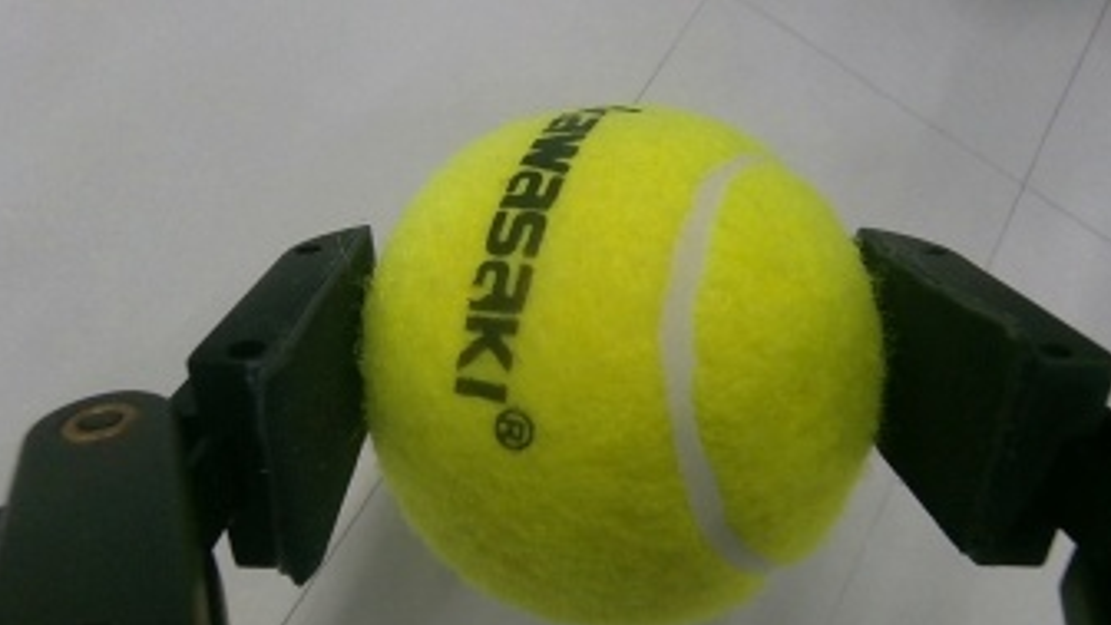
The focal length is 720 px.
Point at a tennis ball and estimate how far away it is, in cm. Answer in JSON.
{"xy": [619, 345], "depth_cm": 7.5}
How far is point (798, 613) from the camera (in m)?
0.15
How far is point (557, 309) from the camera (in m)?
0.08
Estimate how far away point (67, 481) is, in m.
0.06
